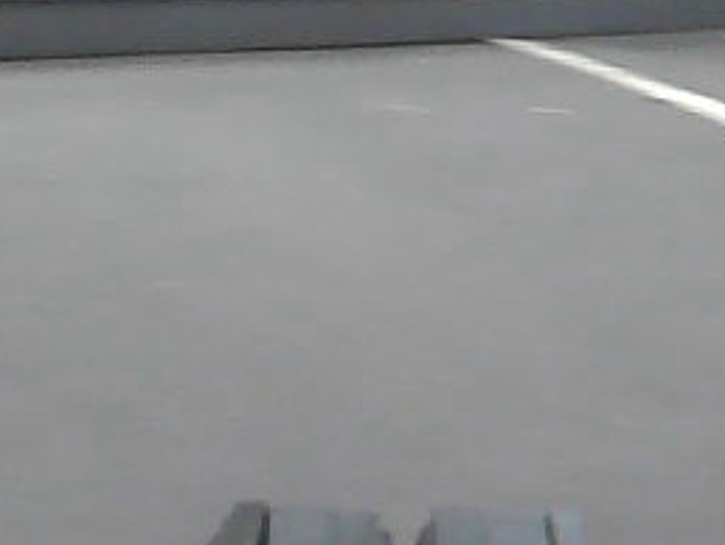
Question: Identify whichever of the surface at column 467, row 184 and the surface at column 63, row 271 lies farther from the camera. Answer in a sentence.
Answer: The surface at column 467, row 184 is deeper.

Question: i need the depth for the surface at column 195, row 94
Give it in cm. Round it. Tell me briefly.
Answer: Estimated at 90 centimeters.

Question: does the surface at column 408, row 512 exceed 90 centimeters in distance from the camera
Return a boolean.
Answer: False

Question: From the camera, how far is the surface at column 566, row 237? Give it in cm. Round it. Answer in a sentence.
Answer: It's 69 centimeters away.

